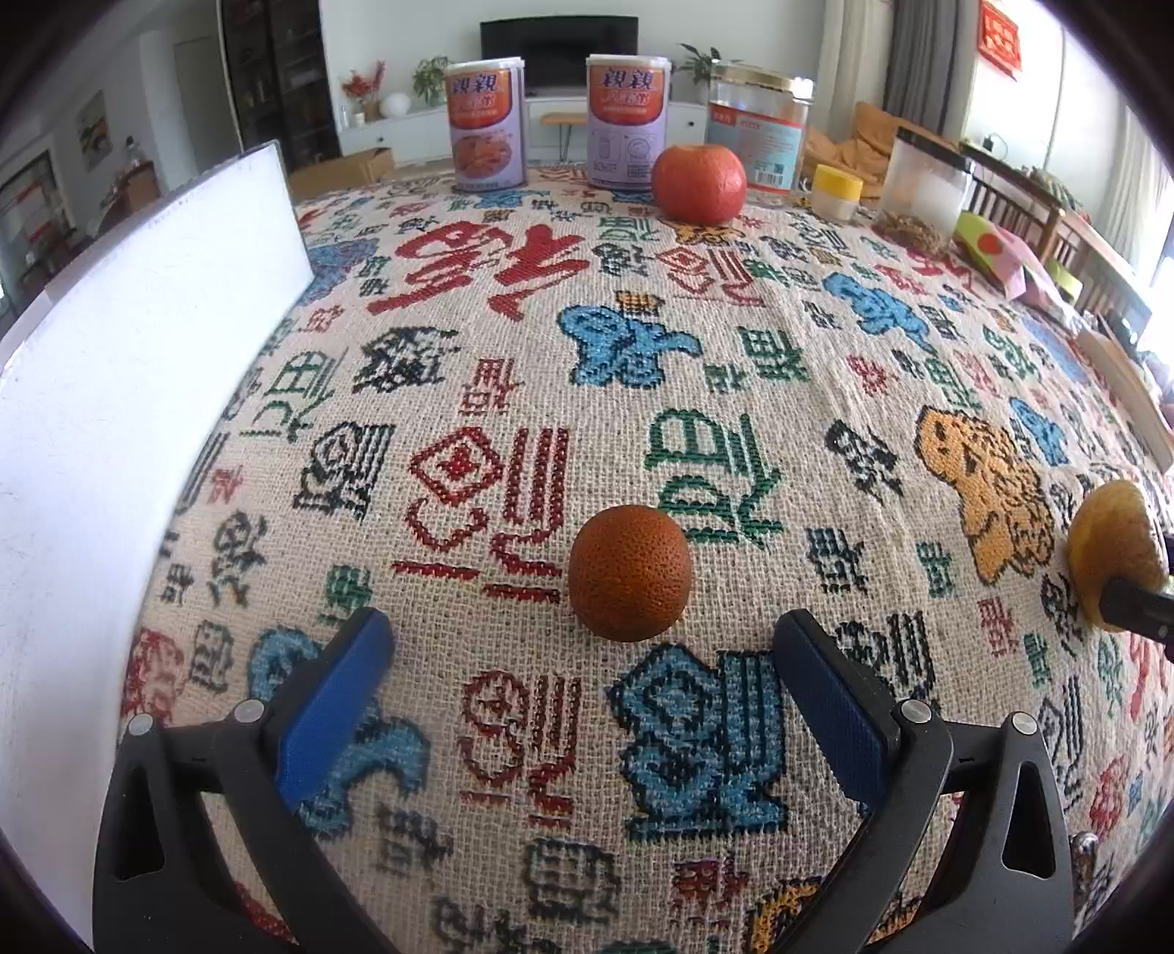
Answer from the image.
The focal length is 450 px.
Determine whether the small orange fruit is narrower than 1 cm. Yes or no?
no
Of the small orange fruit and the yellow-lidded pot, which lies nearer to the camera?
small orange fruit
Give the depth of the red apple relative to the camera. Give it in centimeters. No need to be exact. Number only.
24
